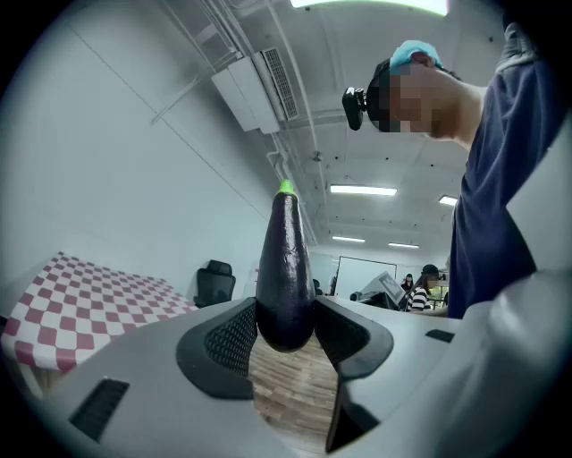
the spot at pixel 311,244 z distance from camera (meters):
5.52
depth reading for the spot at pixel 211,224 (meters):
1.57
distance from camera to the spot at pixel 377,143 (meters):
1.93
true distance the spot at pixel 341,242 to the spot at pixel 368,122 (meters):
4.39
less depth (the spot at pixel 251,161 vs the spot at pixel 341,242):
spot at pixel 251,161
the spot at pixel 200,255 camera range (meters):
1.45
